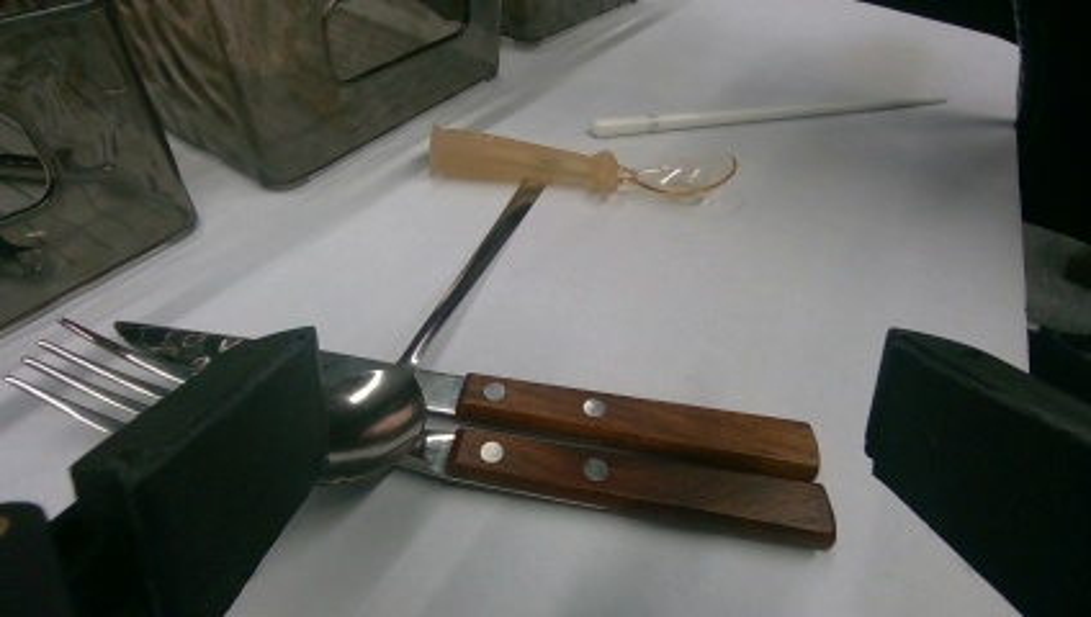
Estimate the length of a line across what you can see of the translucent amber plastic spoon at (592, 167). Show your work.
Actual span ≈ 13.4 cm
Edge pixels: (429, 150), (726, 181)
Span in pixels = √((726 - 429)² + (181 - 150)²) = 299 px
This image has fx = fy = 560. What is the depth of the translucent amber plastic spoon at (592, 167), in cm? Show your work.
Depth = focal length · actual span / span in pixels = 560 · 13.4 / 299 = 25.1 cm
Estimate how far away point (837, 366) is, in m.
0.188
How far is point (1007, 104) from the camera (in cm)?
35.8
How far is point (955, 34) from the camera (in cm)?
44.4
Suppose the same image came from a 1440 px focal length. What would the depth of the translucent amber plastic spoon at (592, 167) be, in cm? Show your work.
Depth = focal length · actual span / span in pixels = 1440 · 13.4 / 299 = 64.5 cm
